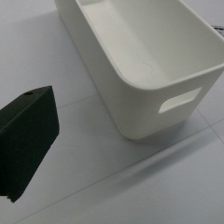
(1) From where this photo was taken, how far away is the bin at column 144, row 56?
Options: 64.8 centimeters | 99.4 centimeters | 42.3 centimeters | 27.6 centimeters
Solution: 27.6 centimeters
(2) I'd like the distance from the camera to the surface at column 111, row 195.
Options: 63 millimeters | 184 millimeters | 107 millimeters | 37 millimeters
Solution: 184 millimeters
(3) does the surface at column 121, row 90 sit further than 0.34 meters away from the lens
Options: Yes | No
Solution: No
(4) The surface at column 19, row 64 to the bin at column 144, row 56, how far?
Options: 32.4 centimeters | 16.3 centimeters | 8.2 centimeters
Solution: 16.3 centimeters
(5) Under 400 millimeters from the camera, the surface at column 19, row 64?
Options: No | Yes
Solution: Yes
